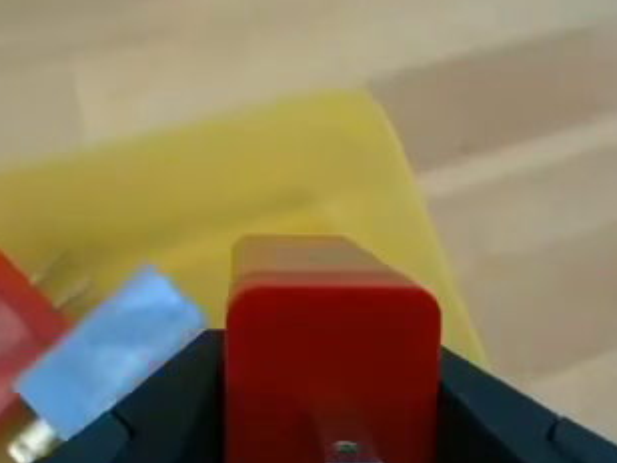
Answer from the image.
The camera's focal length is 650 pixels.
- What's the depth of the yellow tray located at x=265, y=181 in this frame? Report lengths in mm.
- About 267 mm.
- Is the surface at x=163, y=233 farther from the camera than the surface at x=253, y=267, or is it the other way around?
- The surface at x=163, y=233.
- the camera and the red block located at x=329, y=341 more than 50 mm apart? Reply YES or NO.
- YES.
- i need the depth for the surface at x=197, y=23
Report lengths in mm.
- About 286 mm.
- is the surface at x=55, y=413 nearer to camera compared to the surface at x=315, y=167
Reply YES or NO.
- YES.
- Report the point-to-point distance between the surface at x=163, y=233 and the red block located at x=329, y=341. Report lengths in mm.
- About 180 mm.
